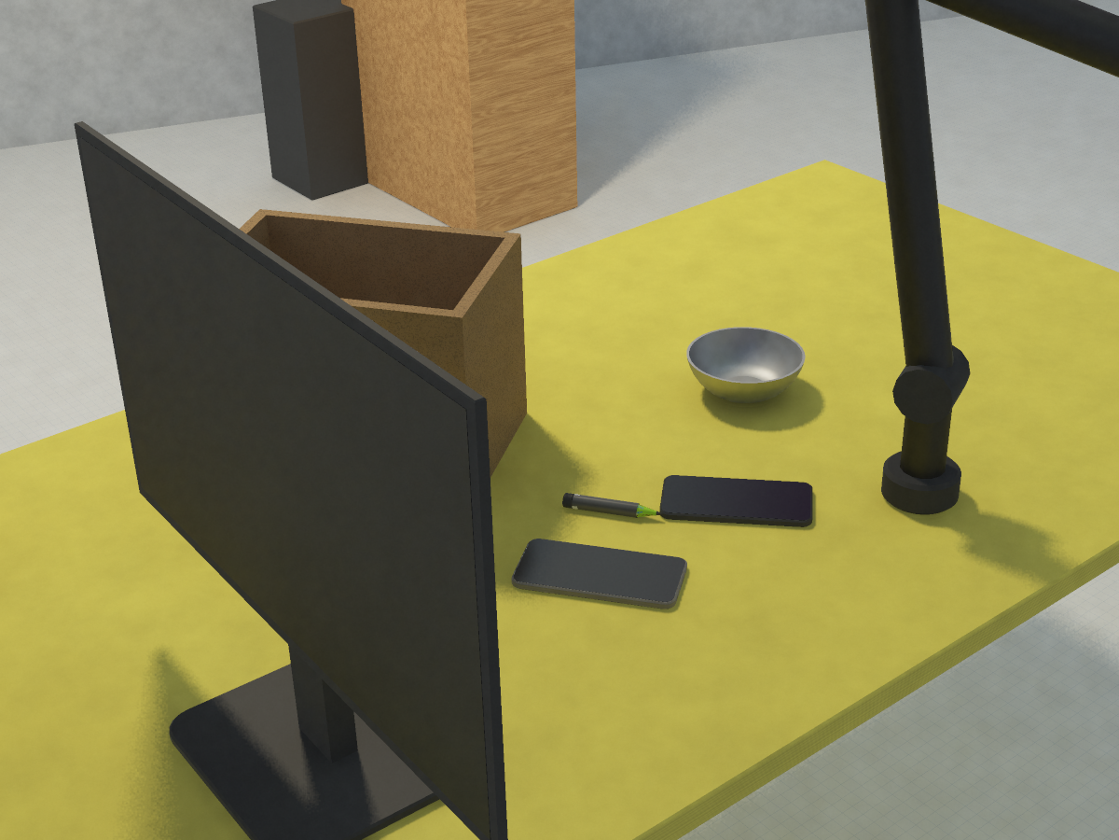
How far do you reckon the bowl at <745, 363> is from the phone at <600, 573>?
1.5 feet

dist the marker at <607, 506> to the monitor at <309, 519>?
1.7 feet

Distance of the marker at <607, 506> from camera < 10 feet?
Yes

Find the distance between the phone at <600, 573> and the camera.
5.2 feet

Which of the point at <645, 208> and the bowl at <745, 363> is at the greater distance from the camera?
The point at <645, 208>

